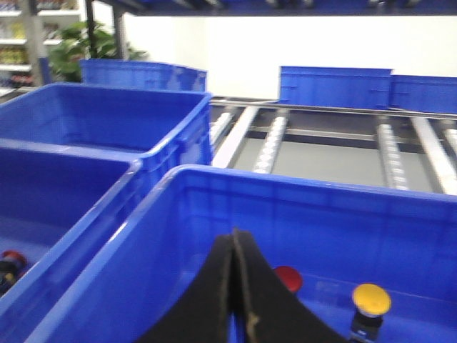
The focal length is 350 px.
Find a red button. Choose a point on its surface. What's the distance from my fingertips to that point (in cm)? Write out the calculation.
Where the fingertips would meet: pixel (235, 259), depth ≈ 11.7 cm
Red button: pixel (290, 278), depth ≈ 42.5 cm
Forward = object depth − fingertip depth = 42.5 − 11.7 = 30.8 cm
Right of the fingertips ≈ 7.5 cm
Down from the fingertips ≈ 10.6 cm
Distance = √(forward² + right² + down²) = √(30.8² + 7.5² + 10.6²) = 33.4 cm
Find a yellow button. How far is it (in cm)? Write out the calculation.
Location: (370, 298)
Opposite edges: (365, 312), (378, 287)
Size in the image = √((378 − 365)² + (312 − 287)²) = 28 px
Physical size ≈ 3.4 cm
Depth = focal length × physical size ÷ size in the image = 350 × 3.4 ÷ 28 = 42.5 cm
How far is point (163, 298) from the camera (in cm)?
47.6
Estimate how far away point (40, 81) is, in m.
1.53
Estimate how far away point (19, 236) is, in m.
0.61
